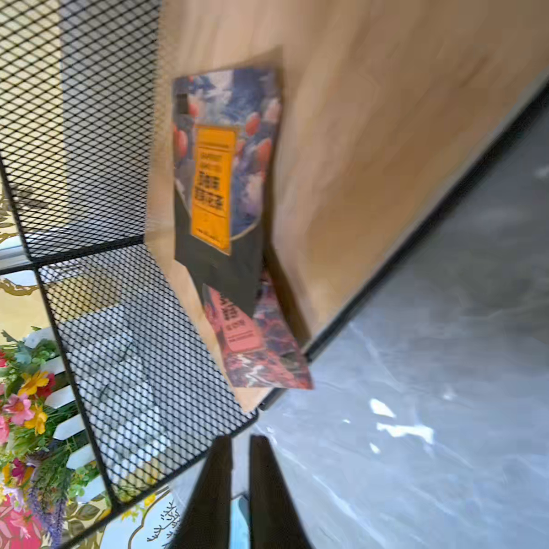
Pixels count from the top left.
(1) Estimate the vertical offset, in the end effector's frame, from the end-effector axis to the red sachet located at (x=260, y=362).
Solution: 2.3 centimetres down
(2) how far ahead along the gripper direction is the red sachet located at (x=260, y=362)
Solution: about 6.4 centimetres
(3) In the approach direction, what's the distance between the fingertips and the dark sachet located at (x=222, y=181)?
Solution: about 8.0 centimetres
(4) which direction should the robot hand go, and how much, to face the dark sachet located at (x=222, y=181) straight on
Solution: 0.5 centimetres to the left, 6.1 centimetres up
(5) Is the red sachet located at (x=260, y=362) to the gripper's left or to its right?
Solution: right
